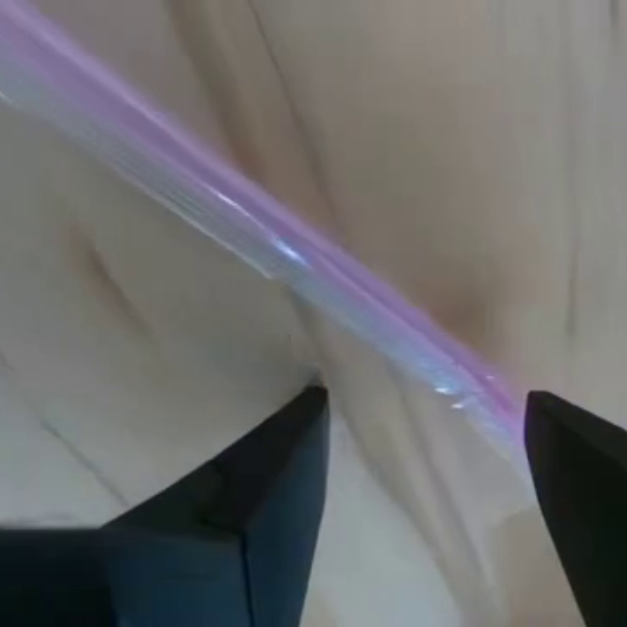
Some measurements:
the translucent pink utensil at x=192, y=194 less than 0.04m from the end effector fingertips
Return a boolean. False
